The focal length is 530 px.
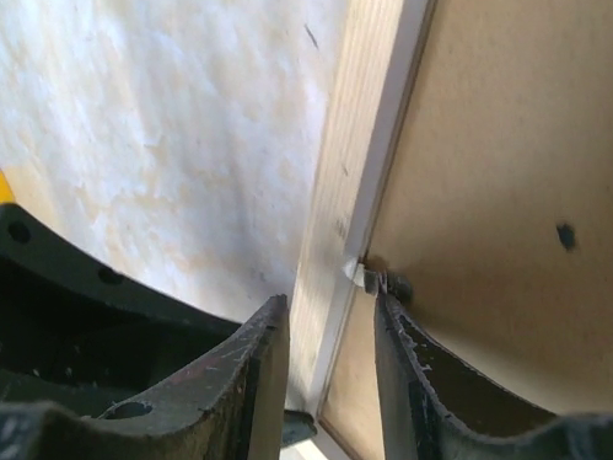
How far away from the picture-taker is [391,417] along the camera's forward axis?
10.8 centimetres

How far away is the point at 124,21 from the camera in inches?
9.41

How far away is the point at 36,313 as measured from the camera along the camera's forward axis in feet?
0.614

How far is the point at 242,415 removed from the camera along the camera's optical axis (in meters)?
0.081

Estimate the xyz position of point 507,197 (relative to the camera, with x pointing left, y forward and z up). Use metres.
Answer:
(-0.041, 0.105, 0.007)

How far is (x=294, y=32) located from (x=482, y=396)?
0.390 ft

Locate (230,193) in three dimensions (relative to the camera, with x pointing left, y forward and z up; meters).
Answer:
(0.031, 0.220, 0.015)

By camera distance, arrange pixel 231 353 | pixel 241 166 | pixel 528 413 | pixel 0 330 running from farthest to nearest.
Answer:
pixel 241 166 > pixel 0 330 > pixel 231 353 > pixel 528 413

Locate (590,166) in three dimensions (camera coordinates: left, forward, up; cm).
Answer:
(-5.0, 9.0, 1.1)

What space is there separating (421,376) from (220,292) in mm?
185

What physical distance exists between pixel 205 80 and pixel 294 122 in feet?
0.172

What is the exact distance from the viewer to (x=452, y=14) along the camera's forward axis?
104 mm

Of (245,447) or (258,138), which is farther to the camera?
(258,138)

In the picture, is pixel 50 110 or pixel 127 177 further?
pixel 50 110

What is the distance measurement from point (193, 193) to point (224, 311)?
61mm

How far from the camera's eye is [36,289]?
17.9cm

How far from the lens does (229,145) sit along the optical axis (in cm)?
20.8

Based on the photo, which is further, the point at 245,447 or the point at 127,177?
the point at 127,177

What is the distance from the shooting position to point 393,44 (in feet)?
0.373

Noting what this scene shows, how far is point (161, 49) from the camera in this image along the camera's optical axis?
0.222m

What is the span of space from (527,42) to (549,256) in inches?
1.61

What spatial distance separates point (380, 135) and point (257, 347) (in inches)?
2.25

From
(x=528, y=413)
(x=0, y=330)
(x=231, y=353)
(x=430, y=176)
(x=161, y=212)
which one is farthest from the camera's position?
(x=161, y=212)
